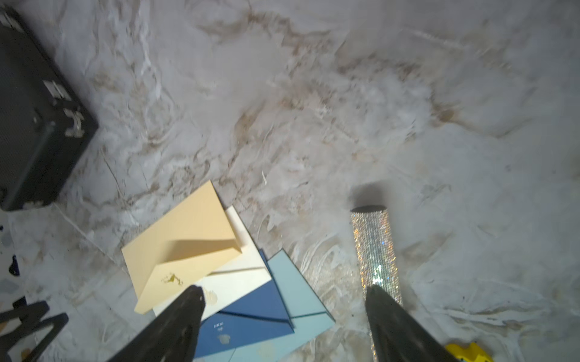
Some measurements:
Which side of the image would the black case at <49, 127> move toward on its way to the envelope at <188, 244>, the left or the right? Right
In image coordinates, must the black case at <49, 127> move up or down to reach the envelope at <188, 244>? Down
If the gripper travels 10 inches the way it's pointing, do its fingertips pass the point level with the envelope at <188, 244>? (Y/N) Y
